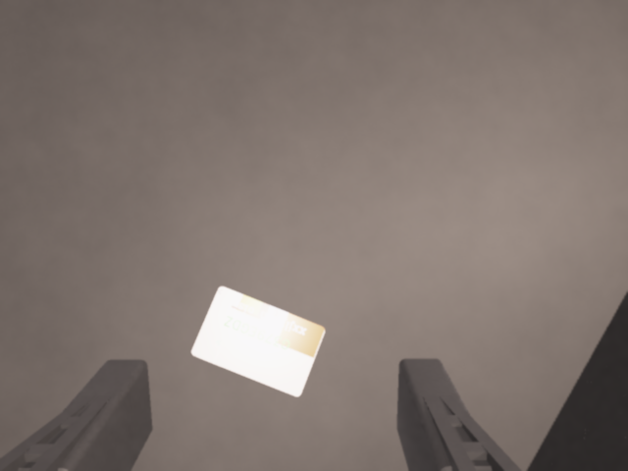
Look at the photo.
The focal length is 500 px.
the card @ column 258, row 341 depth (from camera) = 37.2 centimeters
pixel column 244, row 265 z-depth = 38.0 centimeters
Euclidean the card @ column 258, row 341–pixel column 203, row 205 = 11.2 centimeters
